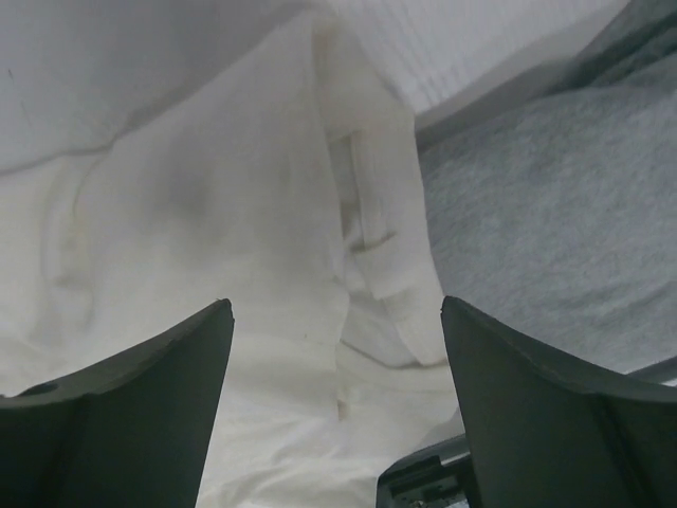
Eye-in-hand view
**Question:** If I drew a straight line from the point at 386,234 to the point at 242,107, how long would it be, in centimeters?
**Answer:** As the crow flies, the point at 386,234 to the point at 242,107 is 8.0cm.

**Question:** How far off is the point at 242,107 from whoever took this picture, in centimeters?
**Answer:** The camera is separated from the point at 242,107 by 16.7cm.

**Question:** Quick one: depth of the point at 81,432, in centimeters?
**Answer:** The point at 81,432 is at a depth of 6.2cm.

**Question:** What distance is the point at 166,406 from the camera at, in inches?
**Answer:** From where the picture was taken, the point at 166,406 is about 3.6in away.

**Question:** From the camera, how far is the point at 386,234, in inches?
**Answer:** Looking through the camera, the point at 386,234 is about 7.2in away.

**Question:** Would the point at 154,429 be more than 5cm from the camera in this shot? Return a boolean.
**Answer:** True

